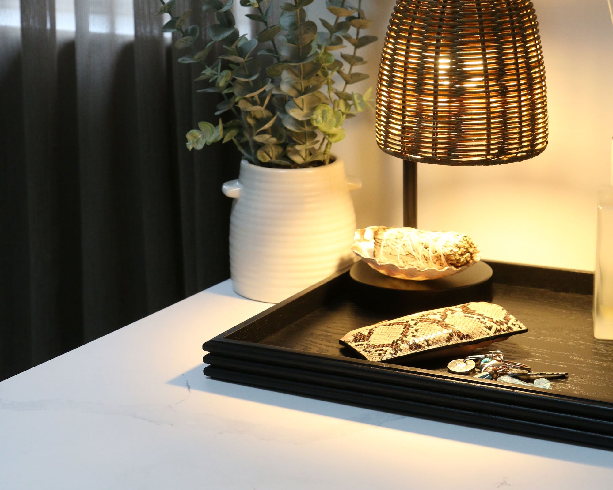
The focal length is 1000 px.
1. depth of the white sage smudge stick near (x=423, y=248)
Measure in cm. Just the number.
102.9
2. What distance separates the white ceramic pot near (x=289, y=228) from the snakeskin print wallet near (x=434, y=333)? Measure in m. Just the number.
0.255
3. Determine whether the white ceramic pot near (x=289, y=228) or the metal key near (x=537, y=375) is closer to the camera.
metal key
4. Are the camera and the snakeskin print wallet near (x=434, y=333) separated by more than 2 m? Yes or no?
No.
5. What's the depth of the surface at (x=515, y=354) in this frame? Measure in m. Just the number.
0.911
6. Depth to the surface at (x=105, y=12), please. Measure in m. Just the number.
1.306
